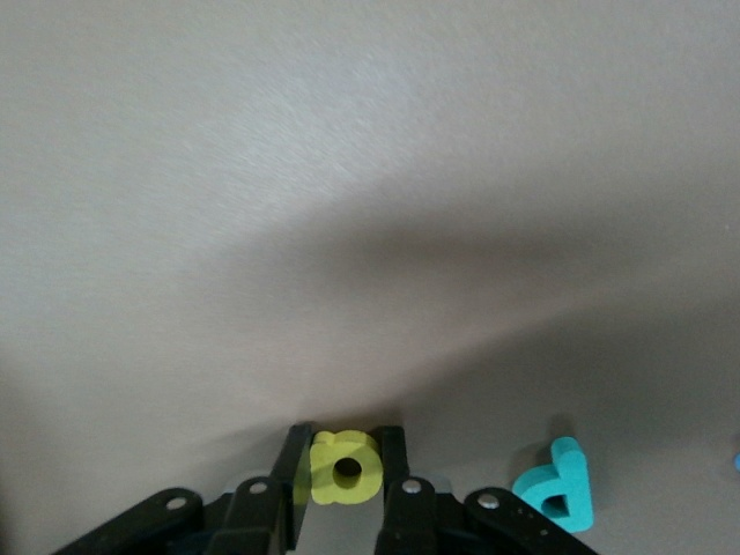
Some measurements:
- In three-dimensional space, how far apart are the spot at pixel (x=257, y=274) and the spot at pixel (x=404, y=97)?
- 72 millimeters
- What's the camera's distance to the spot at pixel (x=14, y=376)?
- 158 millimeters
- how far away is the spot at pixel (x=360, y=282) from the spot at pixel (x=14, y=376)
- 129 millimeters
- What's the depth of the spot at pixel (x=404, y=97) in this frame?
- 134 millimeters
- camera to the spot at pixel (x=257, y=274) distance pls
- 147 millimeters
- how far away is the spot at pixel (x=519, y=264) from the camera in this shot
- 142 millimeters
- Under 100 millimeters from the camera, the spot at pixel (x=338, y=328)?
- no
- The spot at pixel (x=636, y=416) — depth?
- 150 millimeters
